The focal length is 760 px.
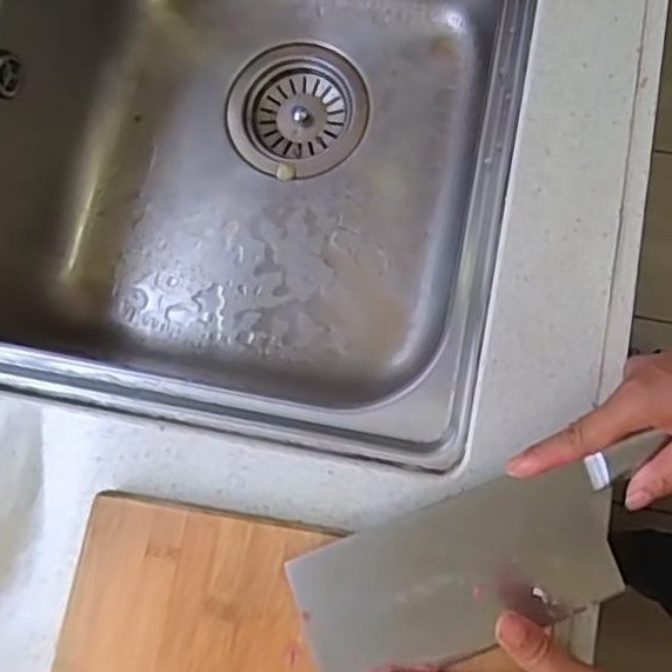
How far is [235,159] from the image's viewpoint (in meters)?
0.751

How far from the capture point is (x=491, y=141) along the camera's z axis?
1.732 feet

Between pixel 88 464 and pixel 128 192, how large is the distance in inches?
12.85

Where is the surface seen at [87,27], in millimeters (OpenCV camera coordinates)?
(-249, -312, 757)

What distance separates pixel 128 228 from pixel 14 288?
0.148m

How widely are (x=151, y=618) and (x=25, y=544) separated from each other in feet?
0.327

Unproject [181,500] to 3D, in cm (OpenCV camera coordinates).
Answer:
(-9.2, 9.6, 52.0)

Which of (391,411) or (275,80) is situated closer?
(391,411)

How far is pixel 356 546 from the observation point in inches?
18.48

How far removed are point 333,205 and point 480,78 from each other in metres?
0.192

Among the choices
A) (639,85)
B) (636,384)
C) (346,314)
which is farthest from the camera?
(346,314)

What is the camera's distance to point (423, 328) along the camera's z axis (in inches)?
26.70

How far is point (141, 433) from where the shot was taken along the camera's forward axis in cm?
52.9

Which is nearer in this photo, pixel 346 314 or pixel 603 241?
pixel 603 241

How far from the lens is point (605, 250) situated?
1.600ft

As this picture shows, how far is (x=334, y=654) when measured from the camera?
47.2cm

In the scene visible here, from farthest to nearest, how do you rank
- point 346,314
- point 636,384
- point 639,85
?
point 346,314 → point 639,85 → point 636,384

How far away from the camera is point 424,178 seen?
71.9 cm

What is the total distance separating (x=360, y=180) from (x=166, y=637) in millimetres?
416

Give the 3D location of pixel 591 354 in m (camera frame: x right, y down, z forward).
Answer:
(0.165, 0.011, 0.486)

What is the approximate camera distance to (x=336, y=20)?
0.742 meters

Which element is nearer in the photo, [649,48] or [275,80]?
[649,48]

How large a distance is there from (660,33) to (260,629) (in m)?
0.462
